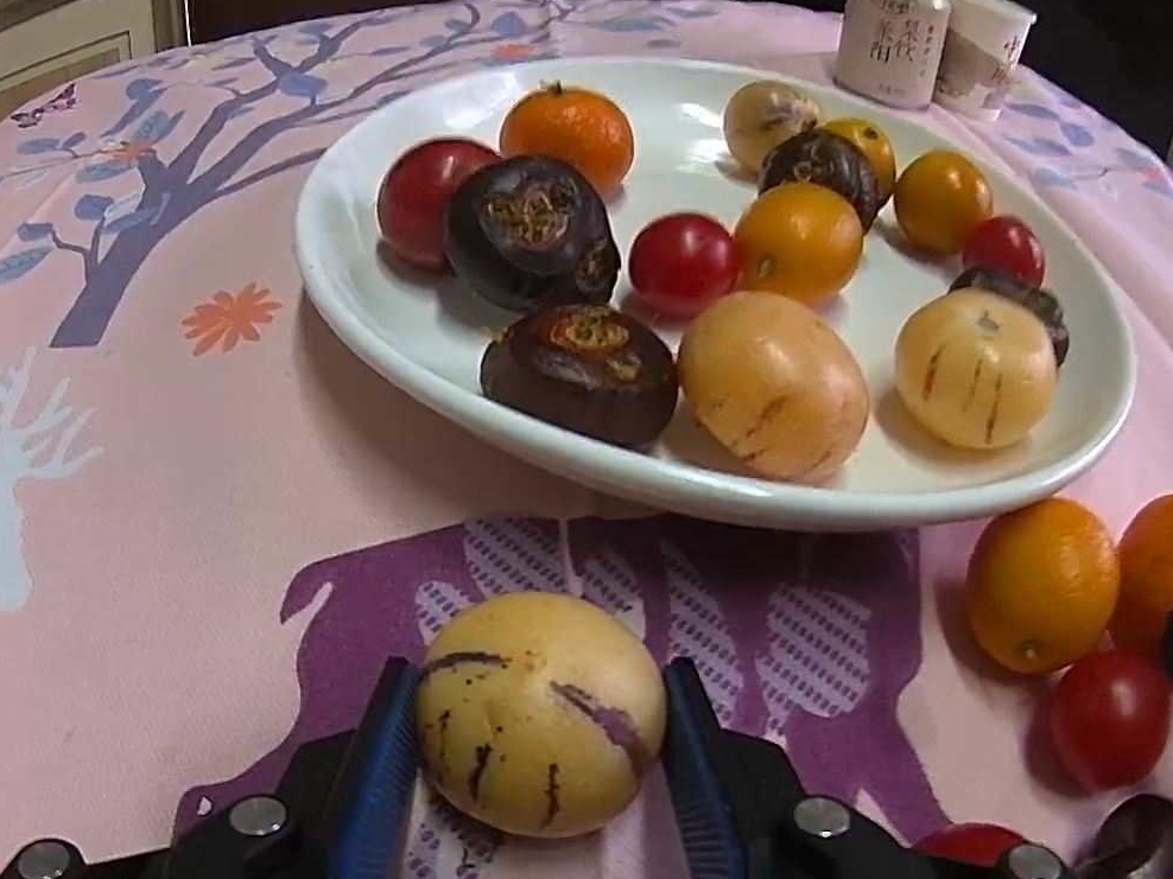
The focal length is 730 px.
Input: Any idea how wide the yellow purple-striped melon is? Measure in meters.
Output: 0.038 m
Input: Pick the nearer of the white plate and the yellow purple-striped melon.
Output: The yellow purple-striped melon
